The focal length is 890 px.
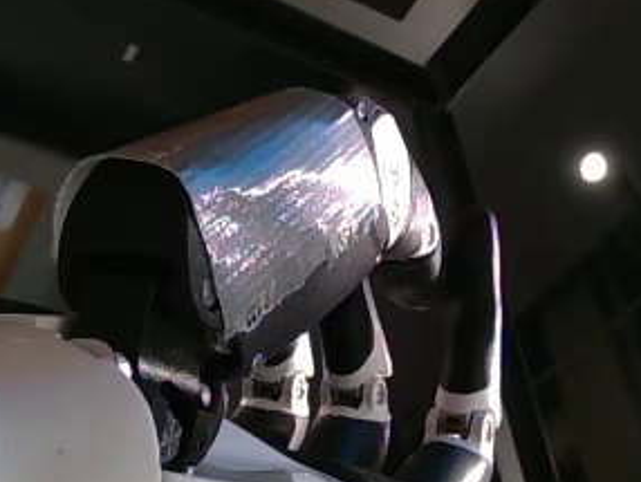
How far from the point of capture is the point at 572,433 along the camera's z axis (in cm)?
399.0

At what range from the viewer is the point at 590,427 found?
3912 millimetres

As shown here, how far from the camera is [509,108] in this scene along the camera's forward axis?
3516 millimetres

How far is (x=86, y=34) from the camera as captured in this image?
10.761ft

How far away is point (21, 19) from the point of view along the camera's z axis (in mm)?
3223

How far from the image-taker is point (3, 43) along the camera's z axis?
3280mm

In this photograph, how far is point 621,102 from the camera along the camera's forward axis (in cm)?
352.0

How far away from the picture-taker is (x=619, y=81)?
11.287ft
